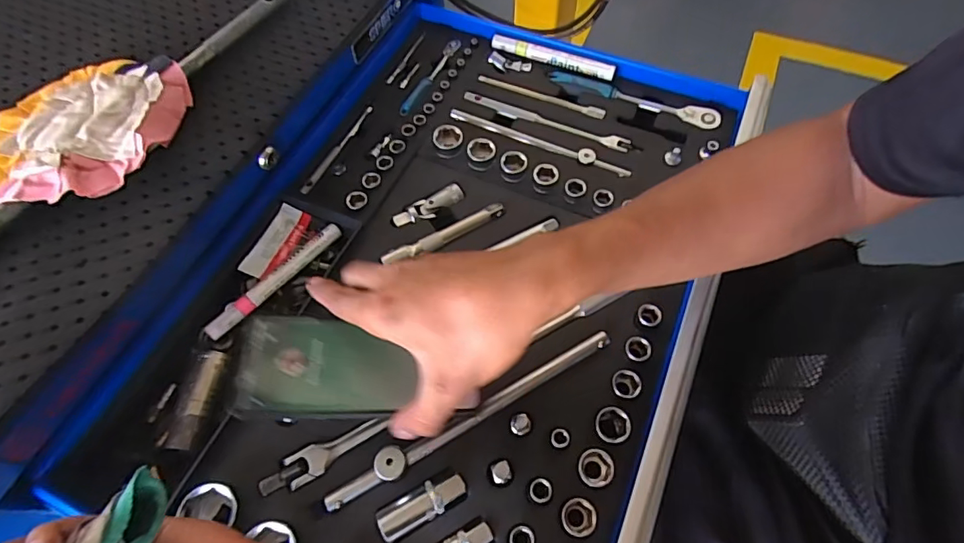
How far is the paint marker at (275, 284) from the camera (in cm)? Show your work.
Edge pixels: (206, 337), (337, 226)
Actual size parallel to the image plane ~ 14.9 cm
Size in the image = sqrt((337 - 206)**2 + (337 - 226)**2) = 172 px
Focal length ~ 510 px
Depth = focal length * actual size / size in the image = 510 * 14.9 / 172 = 44.2 cm
